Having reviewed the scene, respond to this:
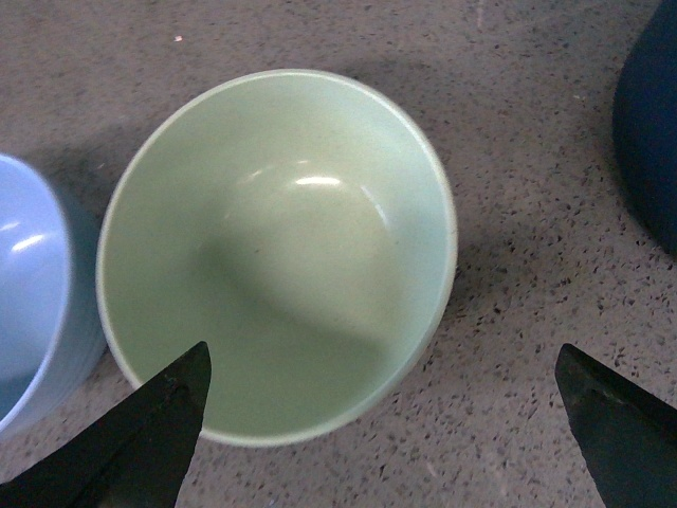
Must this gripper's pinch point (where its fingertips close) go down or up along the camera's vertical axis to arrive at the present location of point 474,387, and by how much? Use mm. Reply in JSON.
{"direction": "down", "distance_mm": 27}

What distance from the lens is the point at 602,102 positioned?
0.561 feet

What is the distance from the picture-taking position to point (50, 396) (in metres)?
0.155

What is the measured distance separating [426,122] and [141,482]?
169mm

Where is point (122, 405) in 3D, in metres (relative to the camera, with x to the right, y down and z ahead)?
(-0.039, 0.027, 0.076)

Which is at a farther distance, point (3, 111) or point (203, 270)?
point (3, 111)

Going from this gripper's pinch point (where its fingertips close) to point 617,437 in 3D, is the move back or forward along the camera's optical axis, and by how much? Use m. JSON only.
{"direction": "back", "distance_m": 0.020}

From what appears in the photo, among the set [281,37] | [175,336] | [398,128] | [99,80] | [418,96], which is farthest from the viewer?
[99,80]

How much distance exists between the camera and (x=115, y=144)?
8.98 inches

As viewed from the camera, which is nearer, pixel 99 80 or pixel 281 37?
pixel 281 37

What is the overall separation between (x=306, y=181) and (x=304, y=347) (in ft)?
0.243

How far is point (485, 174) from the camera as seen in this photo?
0.580ft

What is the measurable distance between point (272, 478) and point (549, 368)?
0.393 ft

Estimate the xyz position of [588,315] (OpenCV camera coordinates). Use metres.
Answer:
(0.094, 0.021, 0.158)

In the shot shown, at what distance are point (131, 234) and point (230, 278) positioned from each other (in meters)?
0.051

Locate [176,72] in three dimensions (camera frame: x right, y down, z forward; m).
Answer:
(-0.088, -0.101, 0.227)

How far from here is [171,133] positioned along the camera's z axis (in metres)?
0.152

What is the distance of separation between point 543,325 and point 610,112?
0.091m

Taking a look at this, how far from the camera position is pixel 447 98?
0.187 metres

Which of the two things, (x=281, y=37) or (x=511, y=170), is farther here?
(x=281, y=37)

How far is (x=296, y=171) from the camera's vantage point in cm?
19.0

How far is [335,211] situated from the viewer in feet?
0.616

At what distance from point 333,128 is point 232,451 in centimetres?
14.3

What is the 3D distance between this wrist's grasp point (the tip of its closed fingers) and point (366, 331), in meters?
0.075

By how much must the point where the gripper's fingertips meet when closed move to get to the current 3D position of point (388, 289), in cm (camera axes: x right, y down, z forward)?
(1.3, -1.0, 7.6)

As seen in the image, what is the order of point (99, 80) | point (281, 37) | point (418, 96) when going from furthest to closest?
point (99, 80), point (281, 37), point (418, 96)

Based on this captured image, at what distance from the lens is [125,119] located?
0.753 feet
